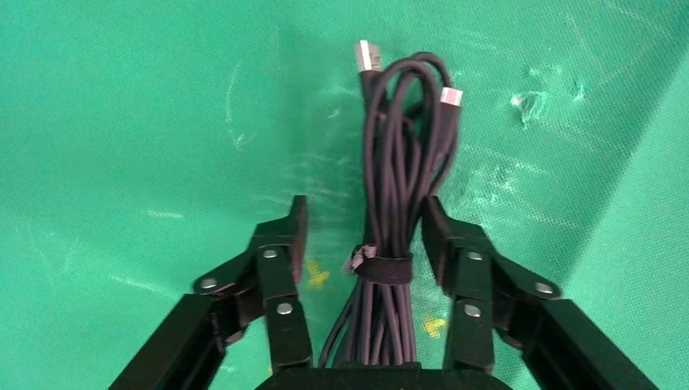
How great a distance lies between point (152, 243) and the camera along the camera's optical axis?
0.180 meters

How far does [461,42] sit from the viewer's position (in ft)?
0.501

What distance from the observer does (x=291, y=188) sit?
6.65 inches

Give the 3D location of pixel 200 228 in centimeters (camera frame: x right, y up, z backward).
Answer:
(-7.3, -1.5, -17.7)

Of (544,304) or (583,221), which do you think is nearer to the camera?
(544,304)

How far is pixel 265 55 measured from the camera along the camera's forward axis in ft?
0.530

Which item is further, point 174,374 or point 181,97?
point 181,97

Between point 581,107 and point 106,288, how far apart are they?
24.8cm

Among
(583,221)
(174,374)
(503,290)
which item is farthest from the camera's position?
(583,221)

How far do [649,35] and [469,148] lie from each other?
8.5 cm

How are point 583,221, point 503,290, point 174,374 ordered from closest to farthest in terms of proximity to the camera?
point 174,374
point 503,290
point 583,221

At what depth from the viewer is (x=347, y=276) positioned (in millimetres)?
173

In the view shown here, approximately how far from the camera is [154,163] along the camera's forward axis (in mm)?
174

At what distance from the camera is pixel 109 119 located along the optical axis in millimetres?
173

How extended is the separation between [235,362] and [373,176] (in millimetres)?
124

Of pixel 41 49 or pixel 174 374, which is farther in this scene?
pixel 41 49

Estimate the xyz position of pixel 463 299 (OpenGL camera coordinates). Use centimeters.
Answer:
(3.3, -2.8, -9.9)

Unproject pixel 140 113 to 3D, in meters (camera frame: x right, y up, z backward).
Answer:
(-0.100, 0.042, -0.171)

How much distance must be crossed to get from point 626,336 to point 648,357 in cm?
1.5

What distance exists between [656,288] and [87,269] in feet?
0.921

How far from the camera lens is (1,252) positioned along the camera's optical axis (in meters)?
0.190

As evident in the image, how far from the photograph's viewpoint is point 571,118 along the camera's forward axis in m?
0.153

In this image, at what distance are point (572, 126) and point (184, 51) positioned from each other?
17.9 cm
